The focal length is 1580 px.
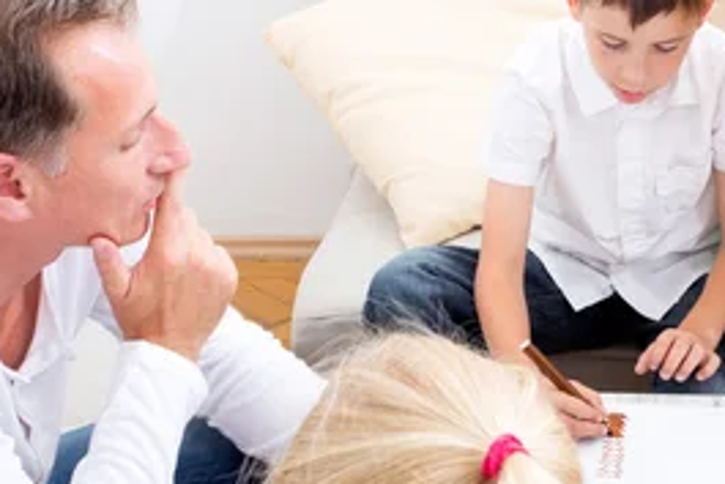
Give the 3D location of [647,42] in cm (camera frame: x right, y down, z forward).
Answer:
(31, -21, 168)

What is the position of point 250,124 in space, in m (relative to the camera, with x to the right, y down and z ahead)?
(-0.21, -0.22, 2.95)

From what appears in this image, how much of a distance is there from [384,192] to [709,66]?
570 millimetres

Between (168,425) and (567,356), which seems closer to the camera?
(168,425)

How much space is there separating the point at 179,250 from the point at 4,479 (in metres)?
0.28

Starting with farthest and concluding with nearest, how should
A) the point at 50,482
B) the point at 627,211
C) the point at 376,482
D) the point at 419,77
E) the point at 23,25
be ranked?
the point at 419,77 > the point at 627,211 > the point at 50,482 > the point at 23,25 > the point at 376,482

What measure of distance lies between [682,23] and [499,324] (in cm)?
42

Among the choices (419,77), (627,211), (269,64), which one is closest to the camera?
(627,211)

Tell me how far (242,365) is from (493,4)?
0.96 m

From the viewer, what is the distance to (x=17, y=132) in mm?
1256

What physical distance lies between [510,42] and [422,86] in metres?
0.15

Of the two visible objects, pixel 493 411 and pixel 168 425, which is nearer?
pixel 493 411

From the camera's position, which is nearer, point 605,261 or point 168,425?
point 168,425

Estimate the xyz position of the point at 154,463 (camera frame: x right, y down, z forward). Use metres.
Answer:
(-0.17, 0.18, 1.33)

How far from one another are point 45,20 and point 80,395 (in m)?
0.73

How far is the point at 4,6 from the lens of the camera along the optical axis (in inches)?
49.5

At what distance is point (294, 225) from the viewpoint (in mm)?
3042

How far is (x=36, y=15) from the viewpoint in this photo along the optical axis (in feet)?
4.12

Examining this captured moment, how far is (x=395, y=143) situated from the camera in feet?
7.32

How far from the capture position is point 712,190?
1.93 meters

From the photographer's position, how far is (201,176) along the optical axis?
9.89 feet

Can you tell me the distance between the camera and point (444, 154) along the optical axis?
7.18 feet

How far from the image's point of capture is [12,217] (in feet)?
4.23
